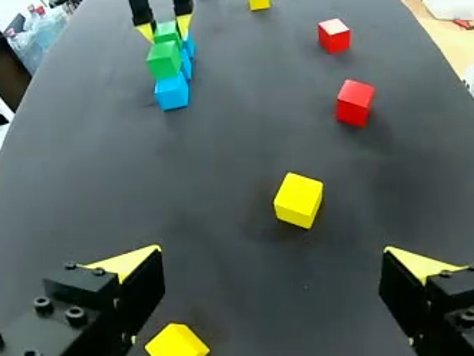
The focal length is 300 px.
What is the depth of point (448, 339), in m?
0.054
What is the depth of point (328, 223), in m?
0.245
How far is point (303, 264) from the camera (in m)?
0.227
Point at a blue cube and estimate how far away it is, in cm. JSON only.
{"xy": [173, 91], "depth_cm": 31.8}
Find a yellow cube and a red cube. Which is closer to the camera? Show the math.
Yellow cube: pixel (296, 203), depth ≈ 22.7 cm
Red cube: pixel (354, 99), depth ≈ 28.0 cm
Comparison: 22.7 < 28.0
Answer: yellow cube
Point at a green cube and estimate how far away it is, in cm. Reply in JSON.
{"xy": [163, 59], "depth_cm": 30.5}
